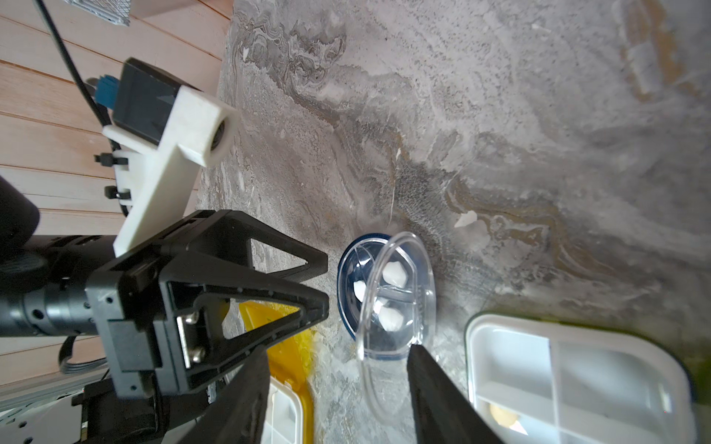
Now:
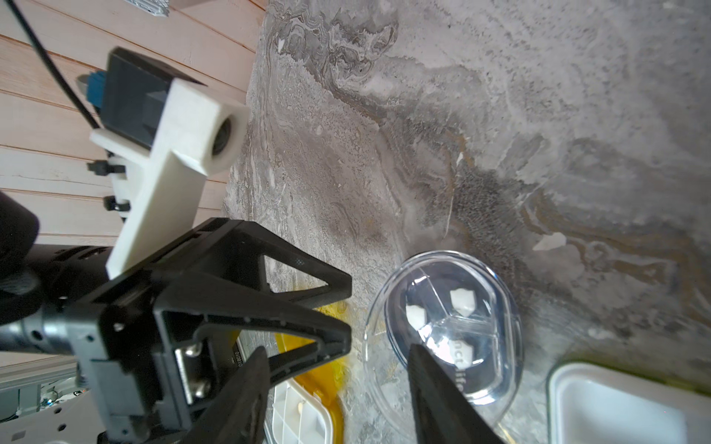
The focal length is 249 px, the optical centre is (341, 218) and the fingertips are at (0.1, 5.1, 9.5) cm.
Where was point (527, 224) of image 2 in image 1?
[449, 205]
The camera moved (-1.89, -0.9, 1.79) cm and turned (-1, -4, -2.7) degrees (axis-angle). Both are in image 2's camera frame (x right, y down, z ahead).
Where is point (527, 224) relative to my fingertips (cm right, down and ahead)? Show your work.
Match in image 1: (449, 205)
Lens distortion: small
Corrected for the turn = (449, 205) rotated by (1, 4, 2.7) degrees = (471, 206)
Shift in x = 471 - 527 = -56 px
Pixels from centre = 471 - 341 = 130 px
Depth = (focal length * move right - pixels from centre * move ahead) / shift = (249 * (-1.89) - 130 * 1.79) / (-56) = (-470.61 - 232.7) / (-56) = -703.31 / (-56) = 12.6 cm
Right of the camera = (x - centre x) * depth / focal length = (527 - 341) * 12.6 / 249 = 9.4 cm
Down from the camera = (y - centre y) * depth / focal length = (224 - 218) * 12.6 / 249 = 0.3 cm
Offset = (right, down, depth) - fingertips = (9.4, 0.3, 12.6) - (0.1, 5.1, 9.5) = (9.3, -4.8, 3.1) cm
Would the fingertips close on that exact spot? no
